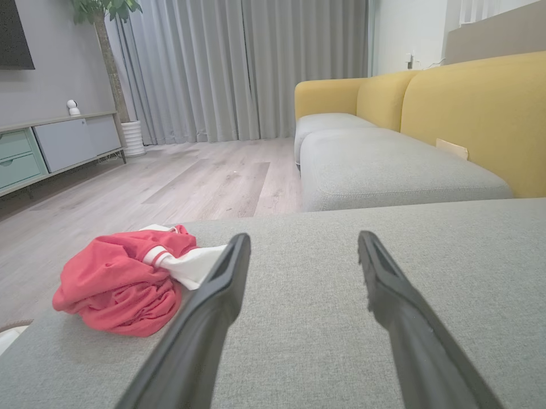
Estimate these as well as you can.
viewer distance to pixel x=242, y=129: 12.9ft
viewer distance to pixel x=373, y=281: 0.3ft
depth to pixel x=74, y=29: 9.4ft
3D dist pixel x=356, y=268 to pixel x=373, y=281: 0.9ft
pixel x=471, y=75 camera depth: 3.1ft
